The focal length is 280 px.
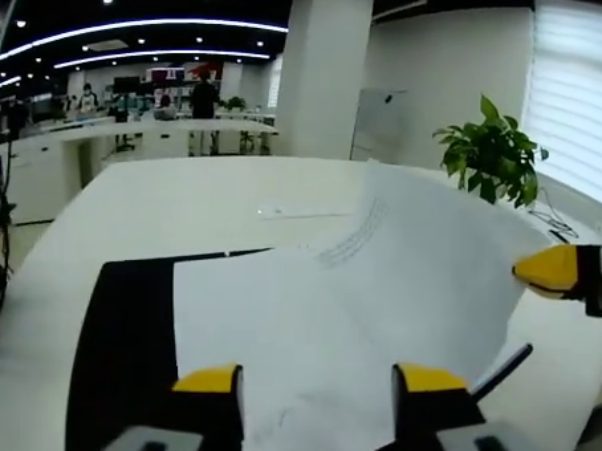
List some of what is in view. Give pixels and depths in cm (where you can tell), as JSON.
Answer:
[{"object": "curled page", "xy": [422, 265]}, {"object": "potted plant", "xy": [495, 153], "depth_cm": 69.2}]

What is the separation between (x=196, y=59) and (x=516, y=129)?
23.726 feet

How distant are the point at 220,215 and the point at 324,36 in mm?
2724

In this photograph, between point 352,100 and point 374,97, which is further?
point 374,97

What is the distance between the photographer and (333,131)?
2.935m

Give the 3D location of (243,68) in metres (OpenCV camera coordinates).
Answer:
(-1.491, -3.937, 6.110)

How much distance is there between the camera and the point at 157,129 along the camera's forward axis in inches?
76.77

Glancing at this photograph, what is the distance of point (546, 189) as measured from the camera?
1.641 metres

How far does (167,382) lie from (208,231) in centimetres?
28.7

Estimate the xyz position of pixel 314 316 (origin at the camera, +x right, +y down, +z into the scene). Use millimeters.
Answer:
(14, 93, 277)

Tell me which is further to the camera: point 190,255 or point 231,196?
point 231,196

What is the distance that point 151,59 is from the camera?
544.0 cm

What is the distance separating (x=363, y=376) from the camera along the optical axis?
209mm

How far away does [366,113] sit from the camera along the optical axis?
11.496ft

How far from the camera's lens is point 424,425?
5.6 centimetres

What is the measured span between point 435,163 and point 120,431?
3.203 metres

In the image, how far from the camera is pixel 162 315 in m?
0.257
